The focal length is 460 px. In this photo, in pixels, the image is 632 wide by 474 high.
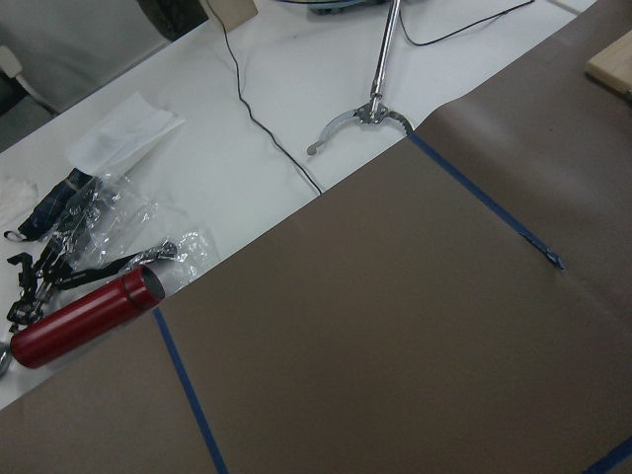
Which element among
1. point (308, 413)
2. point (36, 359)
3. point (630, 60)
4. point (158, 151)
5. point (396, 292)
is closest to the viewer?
point (308, 413)

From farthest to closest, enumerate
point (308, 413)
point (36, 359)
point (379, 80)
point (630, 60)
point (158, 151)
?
point (158, 151) > point (379, 80) > point (36, 359) > point (630, 60) > point (308, 413)

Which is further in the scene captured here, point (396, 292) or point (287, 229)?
point (287, 229)

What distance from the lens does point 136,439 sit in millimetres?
478

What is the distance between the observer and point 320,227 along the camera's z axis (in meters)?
0.537

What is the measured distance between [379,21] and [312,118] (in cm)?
23.1

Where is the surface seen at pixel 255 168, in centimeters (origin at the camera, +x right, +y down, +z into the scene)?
(-9.6, -11.1, 71.7)

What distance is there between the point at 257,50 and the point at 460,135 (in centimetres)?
46.6

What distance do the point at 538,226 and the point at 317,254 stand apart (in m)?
0.237

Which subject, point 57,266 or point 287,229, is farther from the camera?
point 57,266

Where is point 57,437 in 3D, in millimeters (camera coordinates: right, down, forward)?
(-282, 216, 498)

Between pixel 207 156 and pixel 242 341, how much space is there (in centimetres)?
36.7

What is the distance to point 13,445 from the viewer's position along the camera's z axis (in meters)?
0.506

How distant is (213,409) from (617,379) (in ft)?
1.255

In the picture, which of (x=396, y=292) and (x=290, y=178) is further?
(x=290, y=178)

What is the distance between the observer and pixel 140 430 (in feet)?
1.581

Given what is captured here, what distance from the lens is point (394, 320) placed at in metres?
0.471

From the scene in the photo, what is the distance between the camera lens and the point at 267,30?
86.4cm

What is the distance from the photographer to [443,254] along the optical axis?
49.0 cm

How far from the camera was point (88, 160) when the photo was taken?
0.790 m

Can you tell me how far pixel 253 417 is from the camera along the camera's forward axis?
1.516ft

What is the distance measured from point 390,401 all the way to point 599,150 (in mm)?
351

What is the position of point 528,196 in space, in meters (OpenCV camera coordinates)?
(0.229, -0.047, 0.495)
